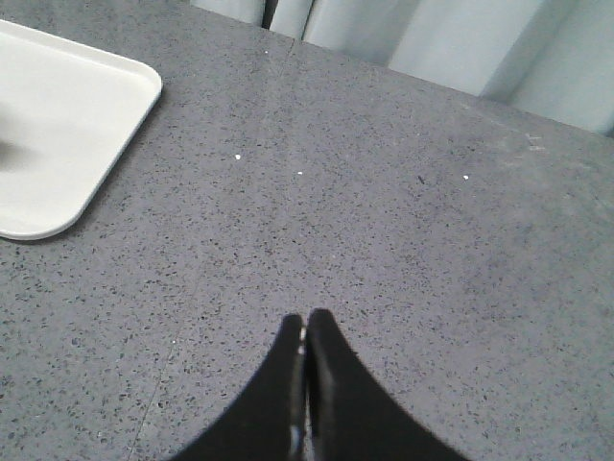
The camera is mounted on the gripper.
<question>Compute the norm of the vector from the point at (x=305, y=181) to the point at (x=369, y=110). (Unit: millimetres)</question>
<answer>146</answer>
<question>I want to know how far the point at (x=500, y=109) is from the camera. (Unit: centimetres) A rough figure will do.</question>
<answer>59</answer>
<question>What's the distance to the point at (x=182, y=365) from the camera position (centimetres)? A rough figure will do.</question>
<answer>29</answer>
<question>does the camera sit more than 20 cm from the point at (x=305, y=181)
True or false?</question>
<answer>True</answer>
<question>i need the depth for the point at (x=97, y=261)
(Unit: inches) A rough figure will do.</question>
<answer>13</answer>
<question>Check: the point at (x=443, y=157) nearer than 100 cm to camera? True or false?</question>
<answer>True</answer>
